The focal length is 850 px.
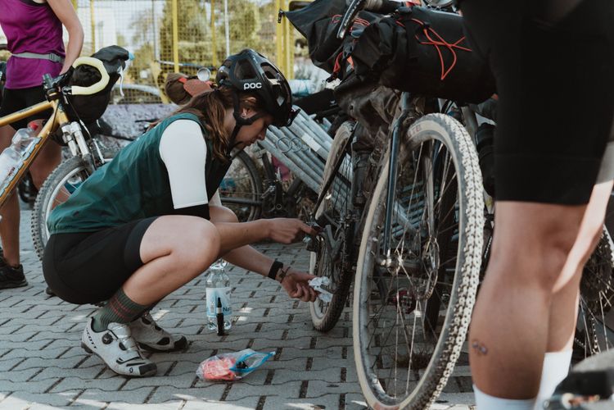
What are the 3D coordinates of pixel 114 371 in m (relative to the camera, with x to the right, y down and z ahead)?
(-0.82, 0.71, 3.61)

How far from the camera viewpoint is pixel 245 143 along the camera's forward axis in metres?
3.67

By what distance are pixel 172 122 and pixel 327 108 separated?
3.03m

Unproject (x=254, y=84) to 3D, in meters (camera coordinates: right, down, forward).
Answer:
(-0.22, -0.50, 3.53)

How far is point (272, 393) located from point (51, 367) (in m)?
1.10

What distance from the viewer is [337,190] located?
4.22 meters

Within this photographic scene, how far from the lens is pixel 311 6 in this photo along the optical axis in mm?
4582

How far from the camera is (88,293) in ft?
12.0

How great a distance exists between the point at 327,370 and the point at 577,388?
7.11ft

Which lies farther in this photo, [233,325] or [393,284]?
[233,325]

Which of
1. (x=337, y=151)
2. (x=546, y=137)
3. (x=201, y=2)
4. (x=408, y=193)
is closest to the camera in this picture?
(x=546, y=137)

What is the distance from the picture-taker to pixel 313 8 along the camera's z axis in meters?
4.50

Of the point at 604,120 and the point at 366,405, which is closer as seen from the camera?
the point at 604,120

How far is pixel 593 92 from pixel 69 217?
8.39 feet

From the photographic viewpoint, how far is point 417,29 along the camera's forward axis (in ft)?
9.04

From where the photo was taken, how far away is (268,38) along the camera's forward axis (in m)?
9.85

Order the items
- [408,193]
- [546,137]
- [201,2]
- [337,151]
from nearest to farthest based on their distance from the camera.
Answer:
1. [546,137]
2. [408,193]
3. [337,151]
4. [201,2]

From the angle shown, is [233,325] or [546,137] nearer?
[546,137]

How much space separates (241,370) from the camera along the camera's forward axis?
344cm

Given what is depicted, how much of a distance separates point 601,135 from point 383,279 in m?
1.49

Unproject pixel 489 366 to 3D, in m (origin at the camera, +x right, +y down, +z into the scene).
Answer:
(0.39, 0.34, 1.81)

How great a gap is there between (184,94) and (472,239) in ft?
15.1

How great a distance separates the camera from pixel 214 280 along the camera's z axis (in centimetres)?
431
